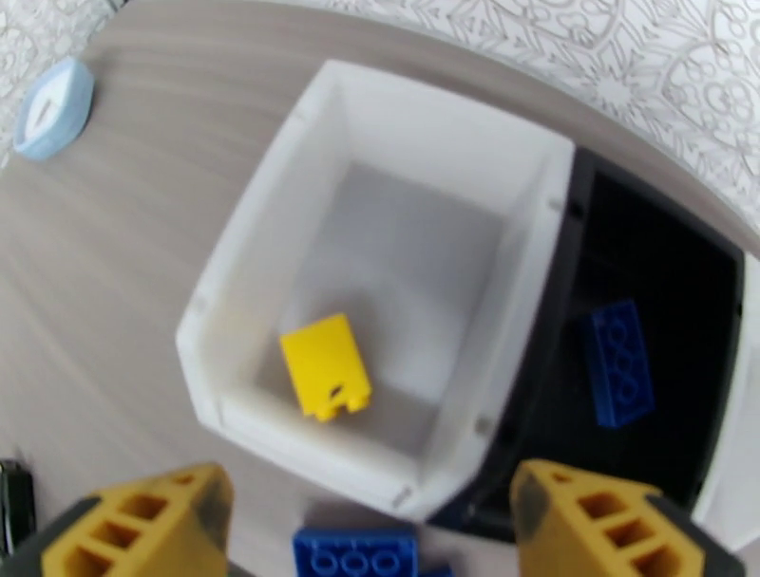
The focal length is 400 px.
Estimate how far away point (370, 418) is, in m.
0.20
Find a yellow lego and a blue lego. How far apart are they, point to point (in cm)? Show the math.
Yellow lego: at (325, 366), depth ≈ 17.8 cm
Blue lego: at (619, 363), depth ≈ 18.3 cm
Gap in the image plane ≈ 15.5 cm
Depth gap = 18.3 − 17.8 = 0.5 cm
Total distance = √(gap in the image plane² + depth gap²) = √(15.5² + 0.5²) = 15.5 cm
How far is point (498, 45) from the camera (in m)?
0.26
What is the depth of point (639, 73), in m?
0.20
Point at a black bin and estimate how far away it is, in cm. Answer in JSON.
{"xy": [655, 286], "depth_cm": 19.7}
